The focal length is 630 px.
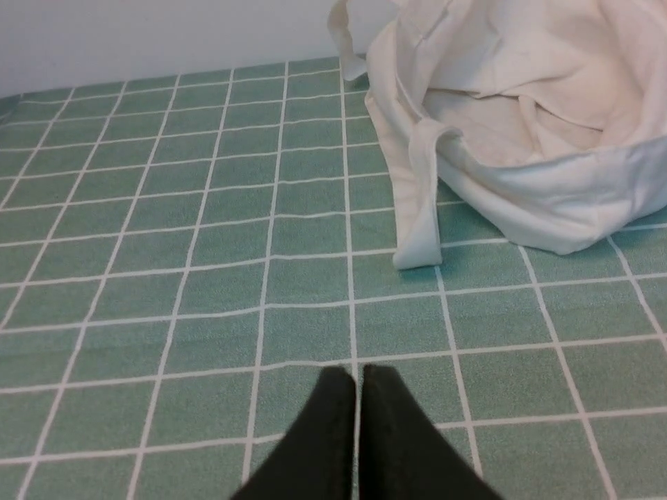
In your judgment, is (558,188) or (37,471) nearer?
(37,471)

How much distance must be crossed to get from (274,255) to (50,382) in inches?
5.23

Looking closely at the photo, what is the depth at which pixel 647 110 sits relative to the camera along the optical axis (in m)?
0.338

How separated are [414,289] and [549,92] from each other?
218 mm

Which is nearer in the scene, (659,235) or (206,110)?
(659,235)

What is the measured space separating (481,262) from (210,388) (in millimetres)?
157

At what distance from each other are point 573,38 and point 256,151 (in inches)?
9.64

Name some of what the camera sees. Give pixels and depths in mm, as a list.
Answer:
- off-white cloth bag (565, 139): 417 mm

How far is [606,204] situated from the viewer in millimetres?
315

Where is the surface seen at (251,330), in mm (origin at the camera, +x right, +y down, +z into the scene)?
(-42, 42, 321)

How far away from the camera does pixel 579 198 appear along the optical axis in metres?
0.313

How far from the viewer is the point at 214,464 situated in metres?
0.266

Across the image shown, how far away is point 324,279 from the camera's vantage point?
13.59 inches

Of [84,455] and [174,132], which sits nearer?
[84,455]

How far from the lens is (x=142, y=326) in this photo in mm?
333

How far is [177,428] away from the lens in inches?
11.09

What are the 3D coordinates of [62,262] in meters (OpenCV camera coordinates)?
(-0.162, 0.007, 0.381)

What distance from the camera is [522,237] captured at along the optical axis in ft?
1.116
